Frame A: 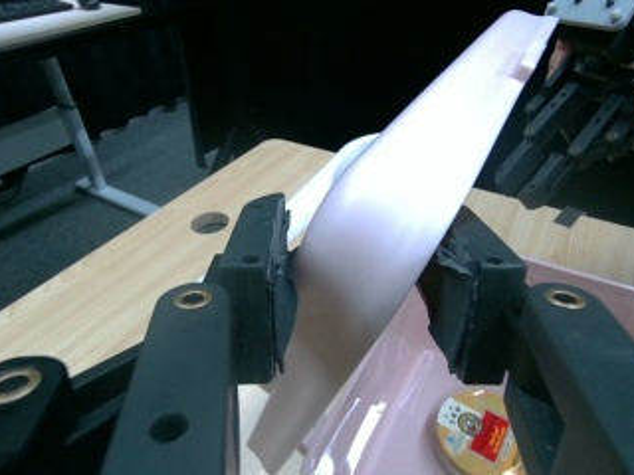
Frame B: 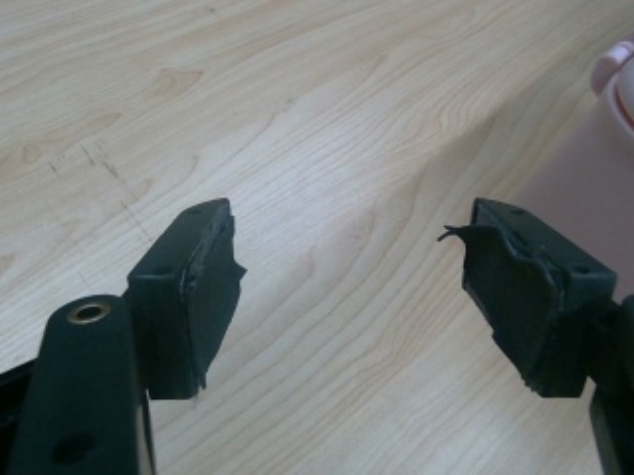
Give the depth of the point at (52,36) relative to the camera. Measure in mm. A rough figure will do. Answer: 308
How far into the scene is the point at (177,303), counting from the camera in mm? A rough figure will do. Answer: 77
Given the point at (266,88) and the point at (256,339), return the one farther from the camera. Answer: point at (266,88)
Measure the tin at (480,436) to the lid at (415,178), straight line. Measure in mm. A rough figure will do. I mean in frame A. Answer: 281
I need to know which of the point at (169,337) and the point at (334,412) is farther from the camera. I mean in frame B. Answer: point at (334,412)
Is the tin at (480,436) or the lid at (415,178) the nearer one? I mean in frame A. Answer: lid
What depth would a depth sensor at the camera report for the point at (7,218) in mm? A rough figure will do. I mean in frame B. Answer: 239
